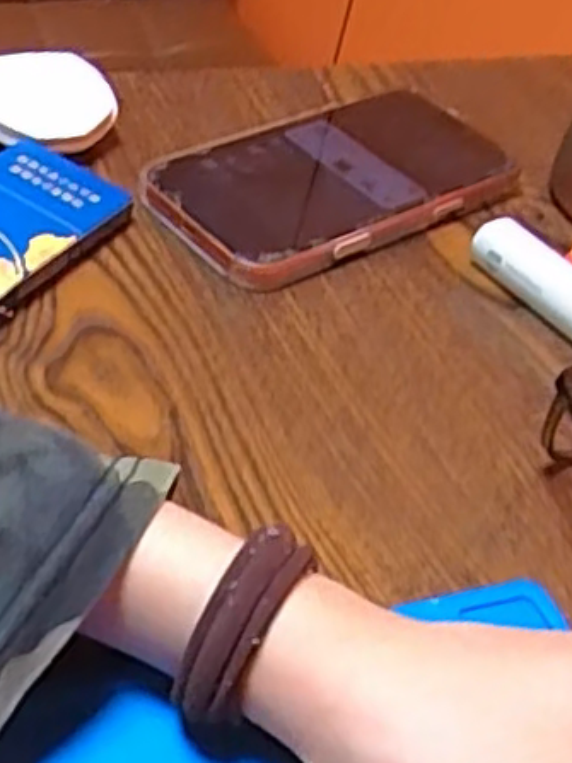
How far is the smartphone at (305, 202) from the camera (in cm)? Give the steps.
Opposite edges: (178, 237), (491, 140)
Physical span across the view: about 14.0 cm
Span in the image = sqrt((491 - 178)^2 + (237 - 140)^2) = 328 px
Focal length: about 1040 px
Depth = focal length * physical span / span in the image = 1040 * 14.0 / 328 = 44.4 cm
